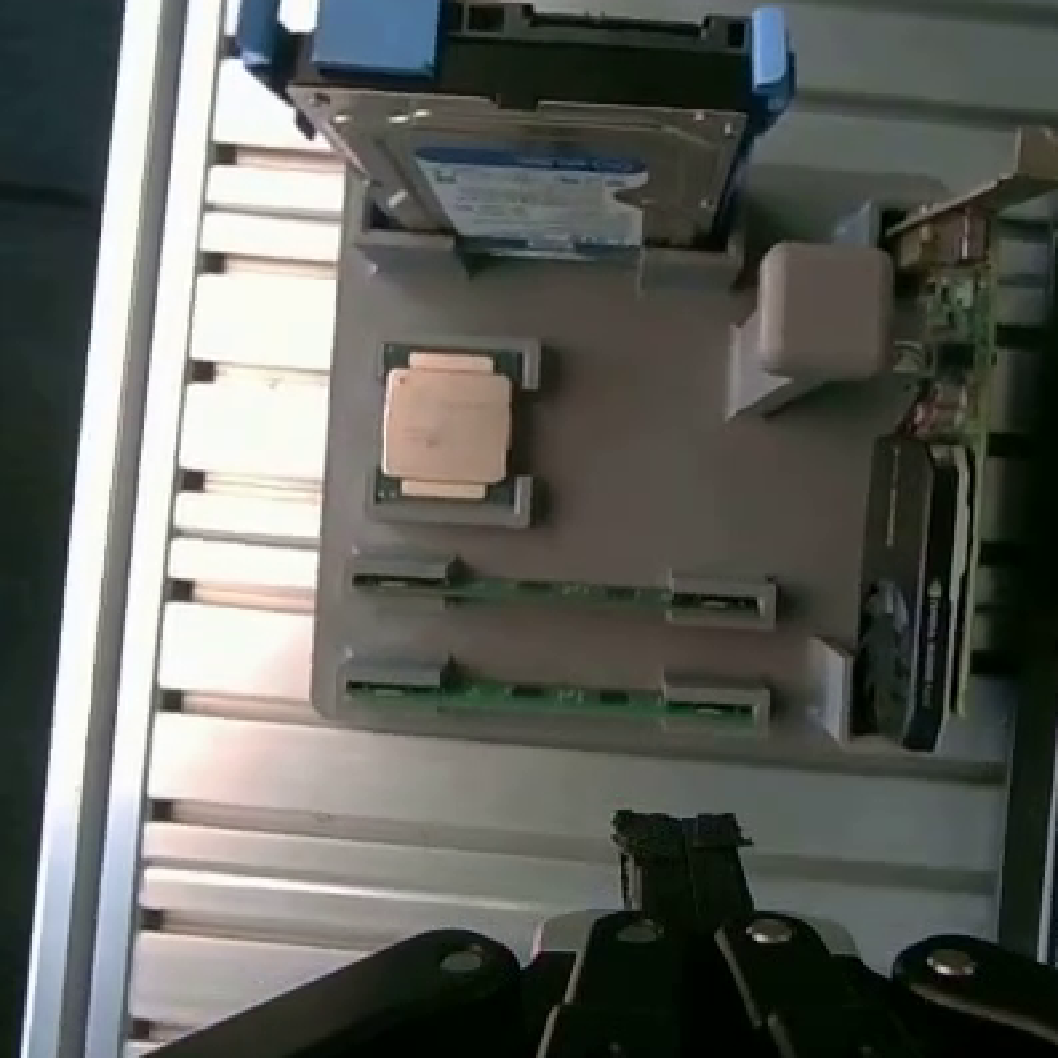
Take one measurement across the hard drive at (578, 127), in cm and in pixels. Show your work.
Physical span ≈ 10.5 cm
Opposite edges: (293, 105), (753, 141)
Span in pixels = √((753 - 293)² + (141 - 105)²) = 461 px
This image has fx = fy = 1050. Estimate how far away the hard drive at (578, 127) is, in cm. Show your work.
Distance = focal length · physical span / span in pixels = 1050 · 10.5 / 461 = 23.9 cm
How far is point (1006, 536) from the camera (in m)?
0.38
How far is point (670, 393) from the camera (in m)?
0.37
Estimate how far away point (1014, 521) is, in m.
0.38
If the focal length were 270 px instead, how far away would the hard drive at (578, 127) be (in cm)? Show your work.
Distance = focal length · physical span / span in pixels = 270 · 10.5 / 461 = 6.1 cm
